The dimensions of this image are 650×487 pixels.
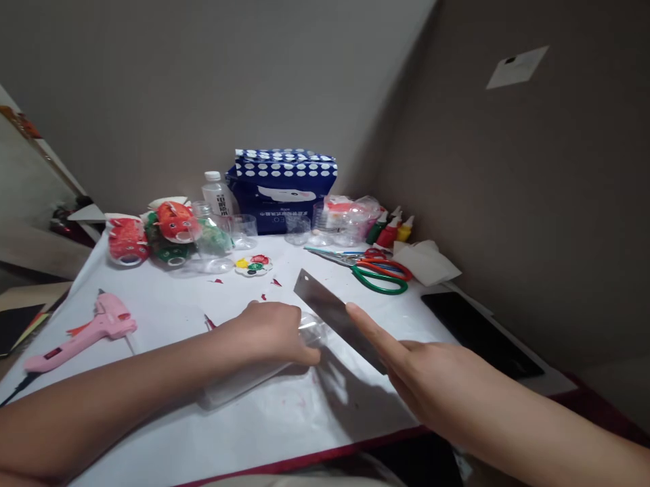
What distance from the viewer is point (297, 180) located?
0.44 metres

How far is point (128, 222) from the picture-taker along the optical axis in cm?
44.0

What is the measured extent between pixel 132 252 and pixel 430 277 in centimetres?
58.9

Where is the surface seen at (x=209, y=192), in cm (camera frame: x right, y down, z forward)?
(-27.7, -16.4, 47.7)

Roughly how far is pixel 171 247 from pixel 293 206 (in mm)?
299

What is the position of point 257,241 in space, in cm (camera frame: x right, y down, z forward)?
(-17.2, -0.8, 52.2)

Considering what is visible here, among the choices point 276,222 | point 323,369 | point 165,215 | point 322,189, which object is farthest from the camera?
point 276,222

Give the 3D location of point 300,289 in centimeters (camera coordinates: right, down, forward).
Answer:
(-3.6, 8.7, 30.1)

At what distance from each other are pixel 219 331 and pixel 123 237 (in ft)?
1.26

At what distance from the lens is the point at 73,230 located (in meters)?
1.54

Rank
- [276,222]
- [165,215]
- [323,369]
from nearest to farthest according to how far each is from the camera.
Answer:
[323,369] < [165,215] < [276,222]

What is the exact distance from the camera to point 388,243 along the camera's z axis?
53.6cm

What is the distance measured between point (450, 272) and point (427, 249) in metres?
0.07

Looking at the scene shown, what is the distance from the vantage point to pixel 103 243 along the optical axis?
1.463 feet

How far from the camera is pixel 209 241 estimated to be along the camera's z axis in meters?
0.43

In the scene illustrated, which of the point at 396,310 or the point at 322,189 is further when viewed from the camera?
the point at 322,189

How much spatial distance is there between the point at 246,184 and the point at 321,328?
43.4 centimetres

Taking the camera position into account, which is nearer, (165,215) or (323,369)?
(323,369)

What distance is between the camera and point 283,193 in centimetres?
49.2

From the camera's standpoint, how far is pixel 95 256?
1.389ft

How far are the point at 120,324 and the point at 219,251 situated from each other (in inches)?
8.85

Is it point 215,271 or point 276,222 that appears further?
point 276,222

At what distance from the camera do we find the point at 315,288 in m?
0.28
